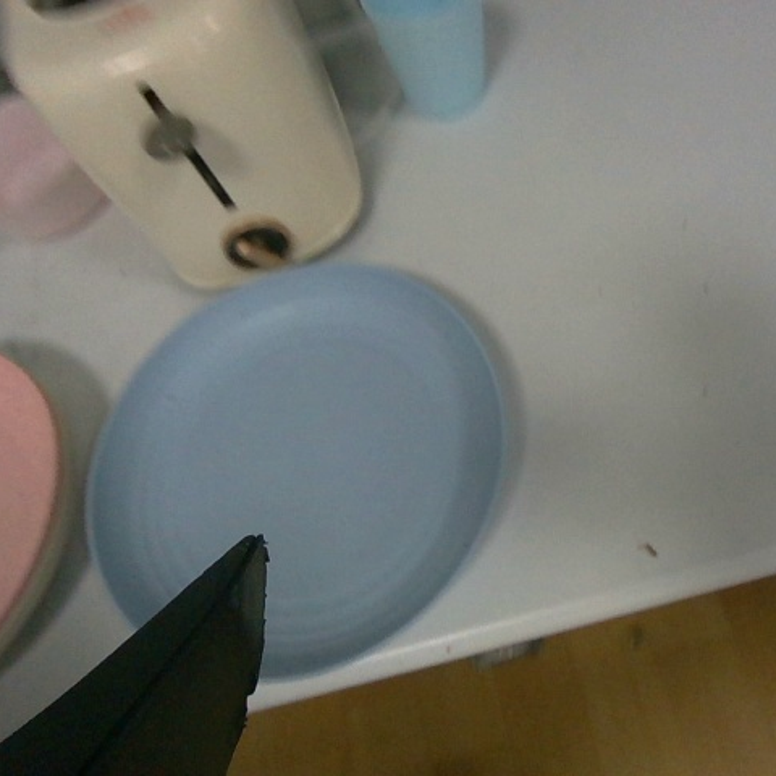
**Question:** In the approach direction, what's the distance between the fingertips and the blue plate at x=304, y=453? A rough figure will do.
**Answer:** 21 cm

**Question:** Looking at the image, is the blue plate situated on the gripper's left or right?
**Answer:** left

